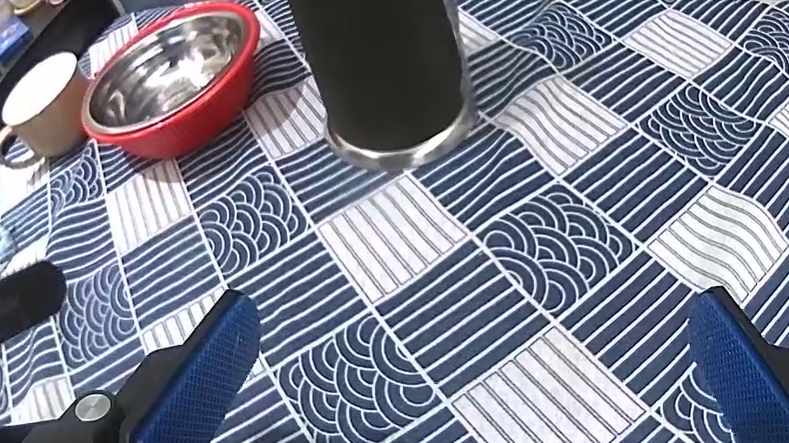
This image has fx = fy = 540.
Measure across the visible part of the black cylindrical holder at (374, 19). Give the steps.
True size ≈ 9.7 cm
Opposite edges: (302, 44), (456, 23)
Size in the image = √((456 - 302)² + (44 - 23)²) = 155 px
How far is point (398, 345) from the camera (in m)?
0.282
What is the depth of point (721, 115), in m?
0.375
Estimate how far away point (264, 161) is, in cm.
38.6
